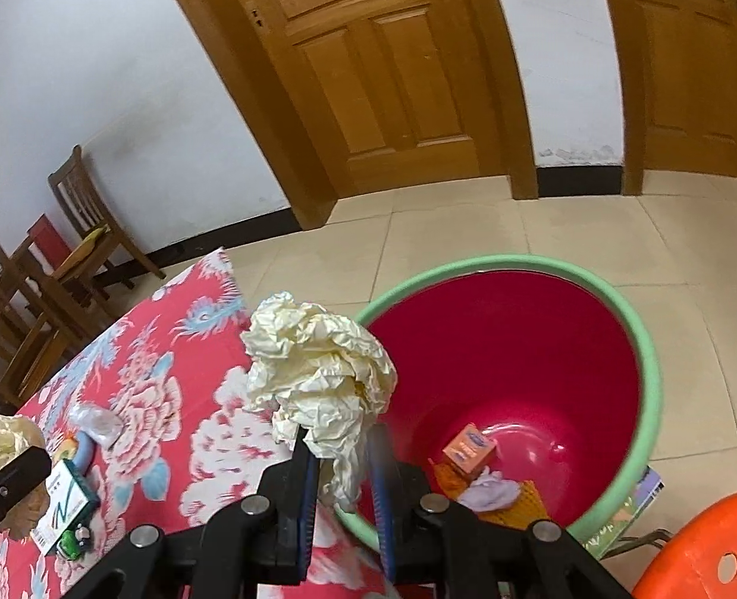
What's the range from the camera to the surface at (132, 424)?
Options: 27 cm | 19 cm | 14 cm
27 cm
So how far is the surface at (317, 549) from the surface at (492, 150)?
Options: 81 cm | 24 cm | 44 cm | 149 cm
149 cm
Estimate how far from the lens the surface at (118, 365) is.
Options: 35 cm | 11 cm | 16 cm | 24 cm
35 cm
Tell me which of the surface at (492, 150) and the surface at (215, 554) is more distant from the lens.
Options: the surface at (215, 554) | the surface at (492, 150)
the surface at (492, 150)
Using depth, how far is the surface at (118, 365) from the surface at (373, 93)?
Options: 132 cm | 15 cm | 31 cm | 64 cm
132 cm
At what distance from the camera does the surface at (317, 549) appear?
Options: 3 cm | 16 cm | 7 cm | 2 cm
16 cm
